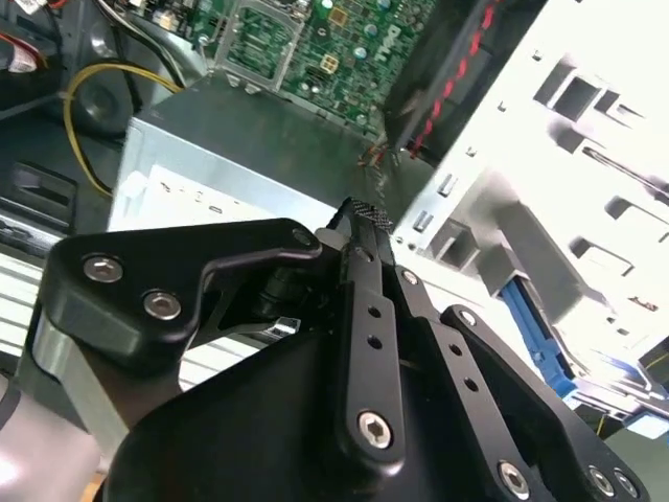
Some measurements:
1. Tell me the distance from the camera to point (280, 371).
Looks like 0.076m.
2. Camera-to-point (112, 60) range?
The camera is 0.298m from point (112, 60).
3. Answer this for the image: point (54, 209) closer to the camera than point (111, 160)?
yes
4. Tell me the depth offset from point (127, 374) to point (205, 226).
That's about 0.029m.
5. Can you measure point (111, 160) to point (112, 60)?
Somewhere around 0.078m.
6. How much distance separates the camera from point (110, 349)?
Around 0.067m.
